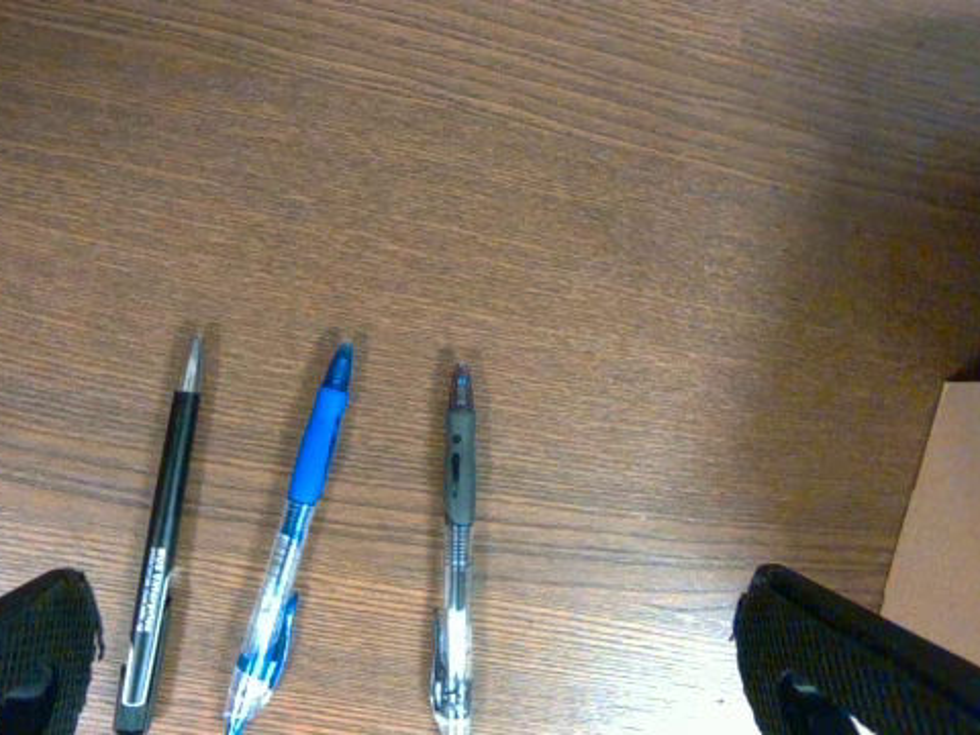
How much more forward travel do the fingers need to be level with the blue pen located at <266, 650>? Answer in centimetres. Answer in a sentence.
Along the gripper's pointing direction, the blue pen located at <266, 650> lies ahead of the fingertips by 9.0cm.
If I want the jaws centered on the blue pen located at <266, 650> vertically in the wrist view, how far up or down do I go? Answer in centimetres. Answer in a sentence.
In the gripper's frame, the blue pen located at <266, 650>'s up/down displacement from the approach line is 11.4cm down.
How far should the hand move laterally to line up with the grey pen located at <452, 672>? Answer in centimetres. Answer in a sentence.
In the left-right direction, the grey pen located at <452, 672> is displaced from the claw by 0.9cm right.
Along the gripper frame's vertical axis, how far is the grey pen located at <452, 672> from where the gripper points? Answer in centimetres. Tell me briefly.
Go 12.6cm down.
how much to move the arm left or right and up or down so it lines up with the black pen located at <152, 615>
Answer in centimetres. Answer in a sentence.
Relative to where the gripper currently aims, the black pen located at <152, 615> lies 9.3cm left and 10.0cm down.
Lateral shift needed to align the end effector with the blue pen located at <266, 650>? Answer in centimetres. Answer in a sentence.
To line the gripper up with the blue pen located at <266, 650>, it needs to move 5.5cm left.
